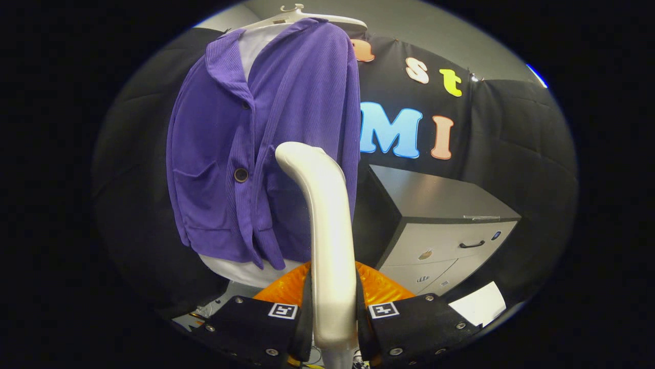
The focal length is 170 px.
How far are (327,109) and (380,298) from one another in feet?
0.812

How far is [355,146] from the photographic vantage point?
0.263 m

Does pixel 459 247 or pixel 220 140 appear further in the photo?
pixel 459 247

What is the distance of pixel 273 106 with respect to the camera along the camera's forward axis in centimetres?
18.4

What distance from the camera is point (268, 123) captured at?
0.189m

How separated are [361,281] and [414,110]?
952 mm

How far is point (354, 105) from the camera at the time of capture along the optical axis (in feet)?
0.761

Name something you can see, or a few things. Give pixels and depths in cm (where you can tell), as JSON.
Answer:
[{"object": "hanger", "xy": [307, 15]}, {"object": "grey drawer cabinet", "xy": [445, 225], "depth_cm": 26.6}, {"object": "purple corduroy jacket", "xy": [256, 154], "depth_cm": 20.3}, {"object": "dark button", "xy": [241, 175], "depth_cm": 20.7}, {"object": "garment steamer", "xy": [327, 230], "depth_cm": 11.0}]

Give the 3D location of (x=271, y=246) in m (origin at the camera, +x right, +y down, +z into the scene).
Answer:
(-0.095, 0.099, 0.236)

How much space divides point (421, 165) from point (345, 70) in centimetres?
79.7

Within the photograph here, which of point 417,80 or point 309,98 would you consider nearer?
point 309,98

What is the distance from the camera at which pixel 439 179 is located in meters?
0.520

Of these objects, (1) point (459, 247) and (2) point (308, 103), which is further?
(1) point (459, 247)

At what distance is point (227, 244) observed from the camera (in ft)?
0.812

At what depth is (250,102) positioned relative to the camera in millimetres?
172

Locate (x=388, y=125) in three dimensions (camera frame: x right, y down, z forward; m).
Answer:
(0.281, -0.383, 0.761)

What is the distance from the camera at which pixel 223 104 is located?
0.173 m

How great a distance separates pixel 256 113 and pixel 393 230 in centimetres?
30.2
